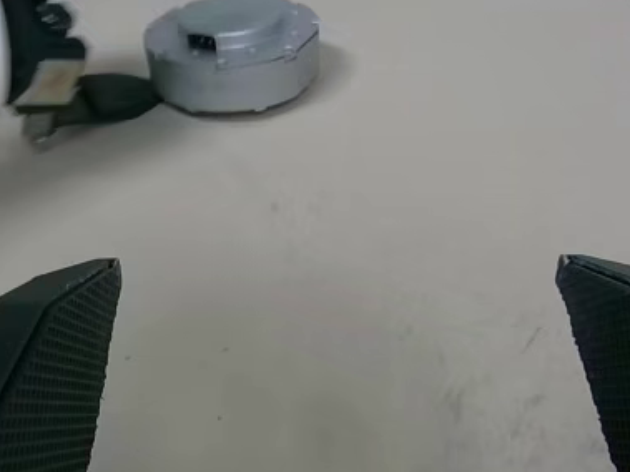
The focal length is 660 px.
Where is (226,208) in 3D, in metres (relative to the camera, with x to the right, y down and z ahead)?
(-0.036, -0.011, 0.266)

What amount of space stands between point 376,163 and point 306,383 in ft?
0.376

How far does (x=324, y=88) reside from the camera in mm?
334

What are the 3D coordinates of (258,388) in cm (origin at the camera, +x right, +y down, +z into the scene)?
(-1.7, 4.6, 20.0)

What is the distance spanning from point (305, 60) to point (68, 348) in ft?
0.863

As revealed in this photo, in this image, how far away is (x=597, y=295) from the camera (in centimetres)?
9.4

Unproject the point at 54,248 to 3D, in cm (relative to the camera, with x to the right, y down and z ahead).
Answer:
(-10.4, 0.5, 25.5)

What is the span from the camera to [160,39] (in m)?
0.321

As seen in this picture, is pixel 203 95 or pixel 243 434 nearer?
pixel 243 434

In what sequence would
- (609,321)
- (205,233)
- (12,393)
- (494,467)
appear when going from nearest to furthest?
(12,393)
(609,321)
(494,467)
(205,233)

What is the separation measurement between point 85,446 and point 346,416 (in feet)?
0.383

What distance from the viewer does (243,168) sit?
0.288 meters

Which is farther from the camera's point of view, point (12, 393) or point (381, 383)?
point (381, 383)

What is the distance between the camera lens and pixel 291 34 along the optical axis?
12.48 inches

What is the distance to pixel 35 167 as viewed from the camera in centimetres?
29.9

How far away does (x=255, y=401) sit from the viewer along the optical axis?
0.196m

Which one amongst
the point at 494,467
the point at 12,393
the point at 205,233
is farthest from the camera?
the point at 205,233

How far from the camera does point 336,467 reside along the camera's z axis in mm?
180

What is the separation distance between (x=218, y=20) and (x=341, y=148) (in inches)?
3.53

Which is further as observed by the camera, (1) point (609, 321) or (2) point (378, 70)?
(2) point (378, 70)

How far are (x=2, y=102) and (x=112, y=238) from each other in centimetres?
7.0

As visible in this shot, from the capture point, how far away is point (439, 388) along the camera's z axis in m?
0.197

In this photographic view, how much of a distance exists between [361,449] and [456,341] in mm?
47
